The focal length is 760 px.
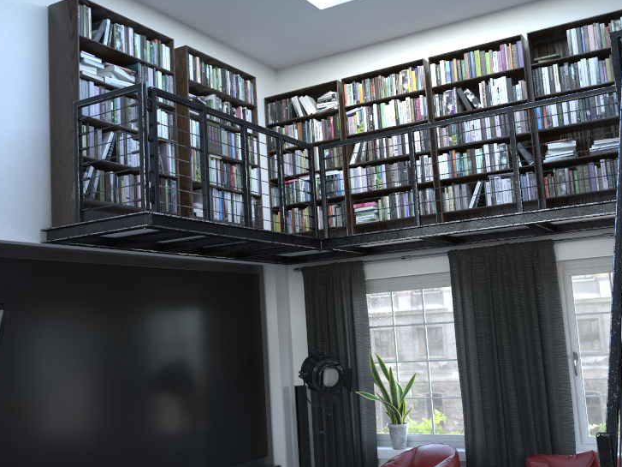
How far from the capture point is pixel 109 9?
5.53 m

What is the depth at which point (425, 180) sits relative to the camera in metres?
6.88

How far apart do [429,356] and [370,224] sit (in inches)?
53.2

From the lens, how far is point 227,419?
685 cm

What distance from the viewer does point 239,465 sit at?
6918 mm

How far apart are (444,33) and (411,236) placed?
2.21 m

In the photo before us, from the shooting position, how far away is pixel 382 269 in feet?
24.0

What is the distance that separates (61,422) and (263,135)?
3609 mm

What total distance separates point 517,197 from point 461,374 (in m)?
1.83

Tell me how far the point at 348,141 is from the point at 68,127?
2408mm

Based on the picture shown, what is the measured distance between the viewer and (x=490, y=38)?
22.8ft

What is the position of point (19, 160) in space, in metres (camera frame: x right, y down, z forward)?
(-1.94, -0.48, 5.03)

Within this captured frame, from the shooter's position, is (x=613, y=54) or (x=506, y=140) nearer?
(x=613, y=54)

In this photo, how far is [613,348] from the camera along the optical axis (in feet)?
8.91

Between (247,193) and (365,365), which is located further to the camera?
(365,365)

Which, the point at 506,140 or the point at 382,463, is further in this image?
the point at 382,463

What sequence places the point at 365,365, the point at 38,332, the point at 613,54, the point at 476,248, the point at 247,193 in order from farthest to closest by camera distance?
the point at 365,365 → the point at 476,248 → the point at 247,193 → the point at 38,332 → the point at 613,54

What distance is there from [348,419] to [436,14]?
3856 mm

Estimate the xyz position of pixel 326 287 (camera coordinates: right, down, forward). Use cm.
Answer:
(15, 53, 749)

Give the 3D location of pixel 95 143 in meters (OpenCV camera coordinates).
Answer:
(-1.51, -0.63, 5.30)

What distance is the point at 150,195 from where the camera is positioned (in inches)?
187

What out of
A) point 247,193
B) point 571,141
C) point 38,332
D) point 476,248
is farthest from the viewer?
point 476,248

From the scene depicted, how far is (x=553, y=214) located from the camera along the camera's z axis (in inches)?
222
